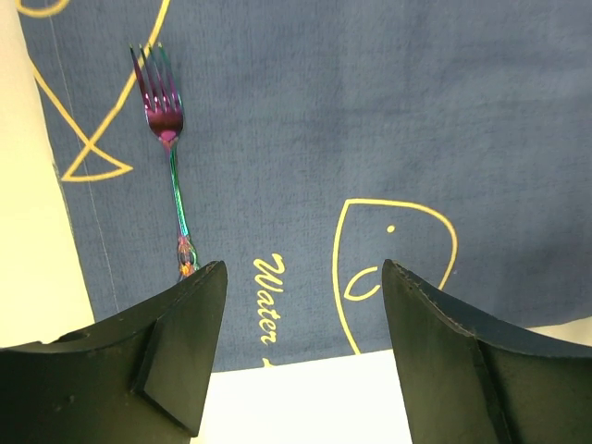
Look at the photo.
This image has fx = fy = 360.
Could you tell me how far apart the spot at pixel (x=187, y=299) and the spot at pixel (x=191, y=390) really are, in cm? 2.8 cm
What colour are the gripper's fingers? Black.
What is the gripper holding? Nothing, its jaws are empty.
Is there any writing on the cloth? Yes, a word is printed on the cloth.
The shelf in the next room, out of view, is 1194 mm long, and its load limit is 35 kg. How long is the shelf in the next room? The shelf in the next room is 1194 mm long.
